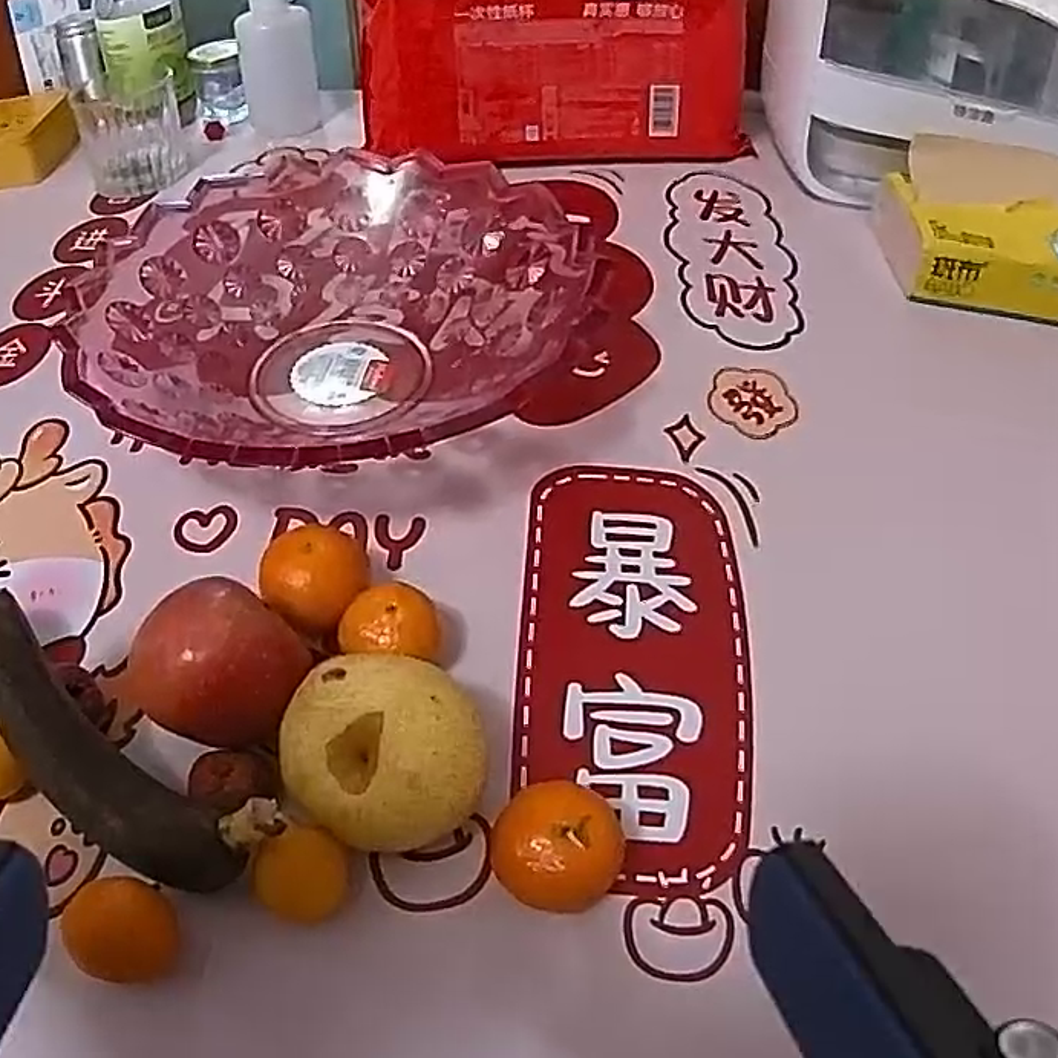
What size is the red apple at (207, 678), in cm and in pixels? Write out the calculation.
Physical size ≈ 5.6 cm
Opposite edges: (179, 733), (253, 592)
Size in pixels = √((253 − 179)² + (733 − 592)²) = 159 px
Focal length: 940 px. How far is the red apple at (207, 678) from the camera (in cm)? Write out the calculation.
Depth = focal length × physical size / size in pixels = 940 × 5.6 / 159 = 33.1 cm
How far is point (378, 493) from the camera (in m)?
0.438
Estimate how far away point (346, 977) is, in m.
0.300
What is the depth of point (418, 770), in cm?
29.2
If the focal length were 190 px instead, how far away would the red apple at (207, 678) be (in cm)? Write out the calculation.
Depth = focal length × physical size / size in pixels = 190 × 5.6 / 159 = 6.7 cm
